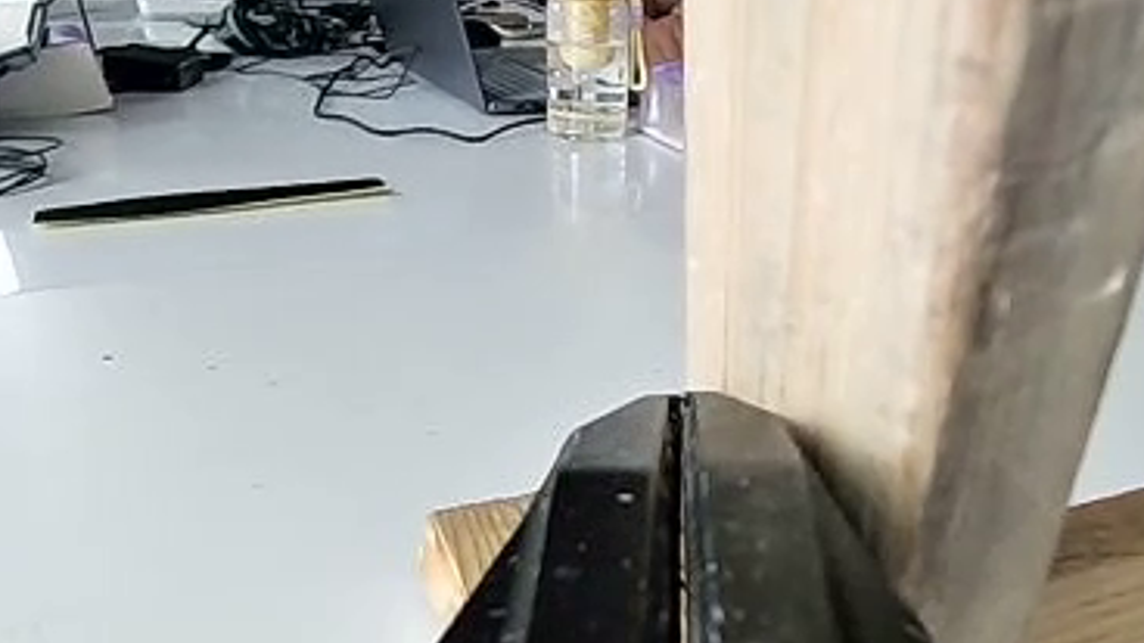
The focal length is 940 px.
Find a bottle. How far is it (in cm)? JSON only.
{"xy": [595, 48], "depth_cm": 82.6}
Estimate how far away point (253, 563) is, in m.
0.316
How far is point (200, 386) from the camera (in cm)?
41.9
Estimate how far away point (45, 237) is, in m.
0.574
